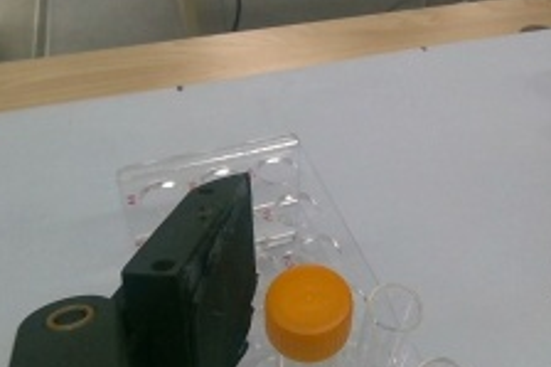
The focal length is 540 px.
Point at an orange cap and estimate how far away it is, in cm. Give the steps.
Pixel: (308, 306)
Edges: (308, 264), (308, 360)
Span in the image = 360 − 264 = 96 px
Actual span ≈ 2.2 cm
Distance from the camera = focal length × actual span / span in the image = 540 × 2.2 / 96 = 12.4 cm
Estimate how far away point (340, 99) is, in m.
0.387
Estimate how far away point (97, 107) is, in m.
0.359
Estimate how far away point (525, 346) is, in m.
0.258
